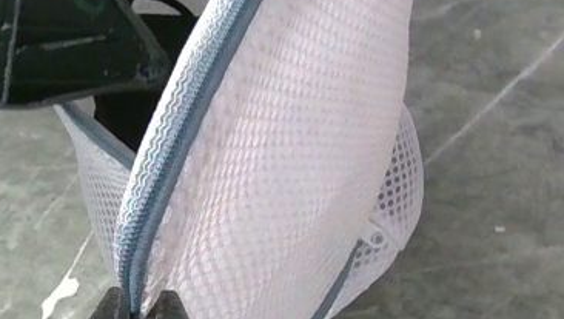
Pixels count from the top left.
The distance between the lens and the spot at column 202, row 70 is 5.1 inches.
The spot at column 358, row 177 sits 7.3 inches from the camera.
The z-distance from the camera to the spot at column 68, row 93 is 9.6 inches.
